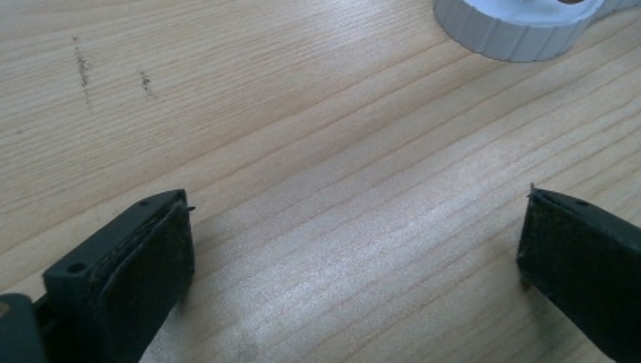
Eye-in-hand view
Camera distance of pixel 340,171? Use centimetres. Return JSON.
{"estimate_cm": 10.9}
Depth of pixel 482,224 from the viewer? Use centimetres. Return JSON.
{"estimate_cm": 10.1}
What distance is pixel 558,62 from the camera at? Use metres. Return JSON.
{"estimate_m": 0.130}
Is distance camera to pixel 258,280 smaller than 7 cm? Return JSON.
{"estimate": false}
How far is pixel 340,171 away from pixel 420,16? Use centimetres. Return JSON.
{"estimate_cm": 8.1}
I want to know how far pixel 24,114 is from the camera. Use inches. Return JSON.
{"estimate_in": 4.7}
